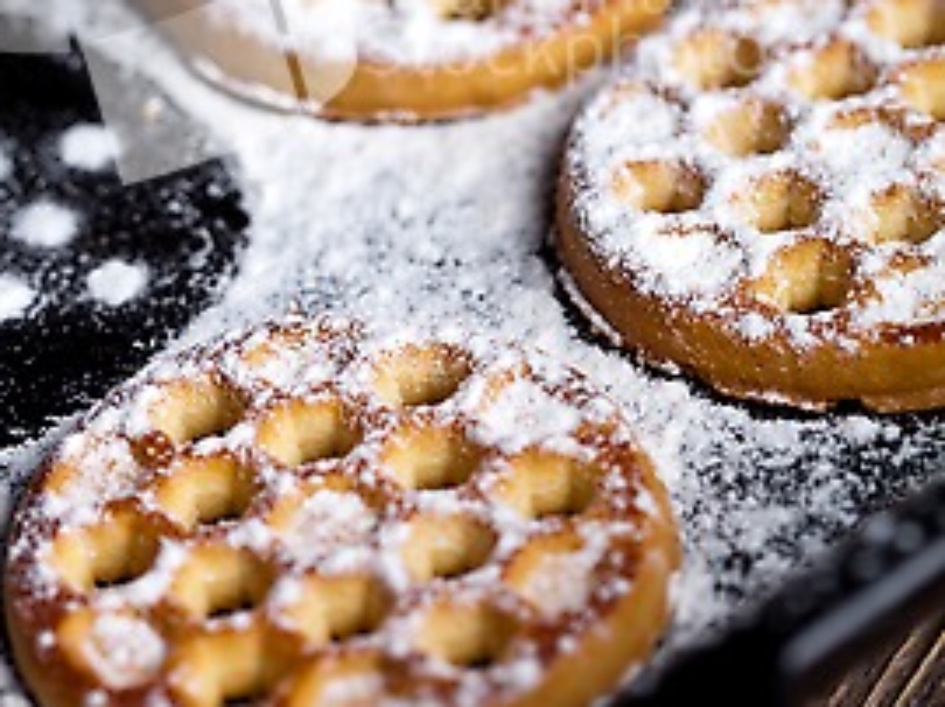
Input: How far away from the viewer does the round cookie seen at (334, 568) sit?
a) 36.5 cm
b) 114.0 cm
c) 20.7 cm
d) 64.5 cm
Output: a
